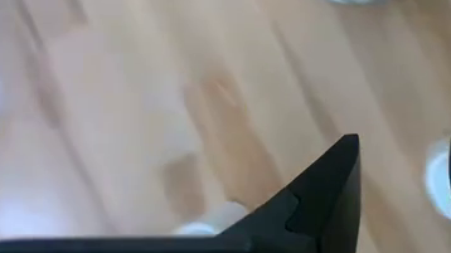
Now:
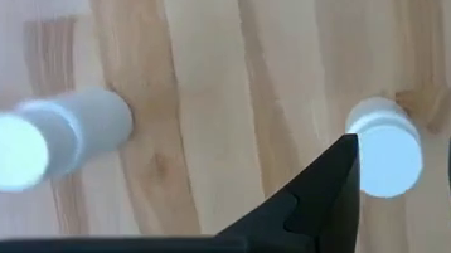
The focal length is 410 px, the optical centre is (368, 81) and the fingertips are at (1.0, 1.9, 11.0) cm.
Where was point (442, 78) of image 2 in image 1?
out of view
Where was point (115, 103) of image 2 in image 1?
[237, 209]
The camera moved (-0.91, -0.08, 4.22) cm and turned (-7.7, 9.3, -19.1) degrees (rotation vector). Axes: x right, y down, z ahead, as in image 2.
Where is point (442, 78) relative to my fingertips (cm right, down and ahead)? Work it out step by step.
Same point in image 1: out of view, so can't triangulate
Depth by eye ≈ 25.9 cm
Right of the camera = (x − centre x) × depth / focal length = (442 − 368) × 25.9 / 410 = 4.7 cm
Down from the camera = (y − centre y) × depth / focal length = (78 − 81) × 25.9 / 410 = -0.2 cm
From the fingertips = (right, down, depth) − fingertips = (4.7, -0.2, 25.9) − (1.0, 1.9, 11.0) = (3.7, -2.1, 14.9) cm
Between the fingers? no
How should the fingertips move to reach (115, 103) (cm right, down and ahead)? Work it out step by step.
Same point in image 1: (237, 209)
Lens distortion: small, but the parallax is too slight for a reliable depth
Depth by eye ≈ 23.7 cm
Right of the camera ≈ -14.8 cm
Down from the camera ≈ 1.3 cm
From the fingertips = (right, down, depth) − fingertips = (-14.8, 1.3, 23.7) − (1.0, 1.9, 11.0) = (-15.8, -0.6, 12.7) cm
Between the fingers? no
